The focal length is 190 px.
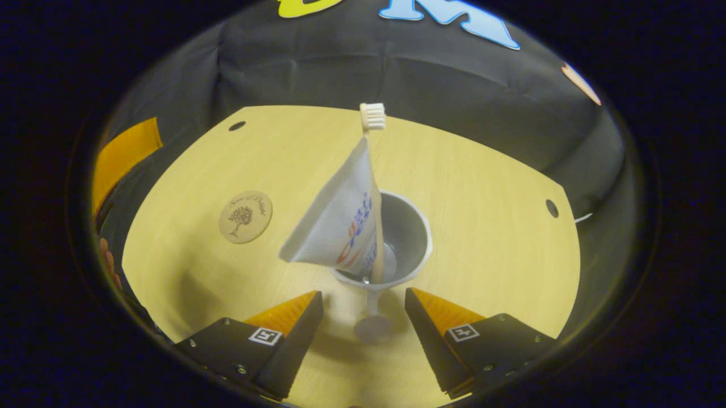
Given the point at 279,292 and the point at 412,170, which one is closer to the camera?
the point at 279,292

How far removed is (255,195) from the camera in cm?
24.7

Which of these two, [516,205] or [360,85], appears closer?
[516,205]

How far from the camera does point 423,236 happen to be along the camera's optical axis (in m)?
0.123

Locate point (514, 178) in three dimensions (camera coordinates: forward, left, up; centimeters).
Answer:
(29.6, -33.4, 7.7)

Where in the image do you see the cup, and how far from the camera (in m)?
(409, 233), 0.149 m

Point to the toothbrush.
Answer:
(373,187)

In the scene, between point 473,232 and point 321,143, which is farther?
point 321,143

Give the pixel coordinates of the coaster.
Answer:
(245, 209)

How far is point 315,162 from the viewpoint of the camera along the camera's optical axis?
11.50 inches

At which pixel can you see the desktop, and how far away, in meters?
(488, 226), 0.229 meters

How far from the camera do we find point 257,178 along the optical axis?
26.8cm

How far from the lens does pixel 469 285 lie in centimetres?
18.1

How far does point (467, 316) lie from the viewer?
3.17 inches

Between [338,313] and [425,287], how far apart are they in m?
0.104

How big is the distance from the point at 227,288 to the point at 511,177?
55.4 cm

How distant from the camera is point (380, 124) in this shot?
0.107 meters

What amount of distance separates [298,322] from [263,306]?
121mm

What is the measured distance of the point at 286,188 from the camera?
0.259 metres

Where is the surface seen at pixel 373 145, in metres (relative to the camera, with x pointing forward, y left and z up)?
(0.323, -0.017, 0.134)

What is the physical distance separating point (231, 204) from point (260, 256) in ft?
0.388
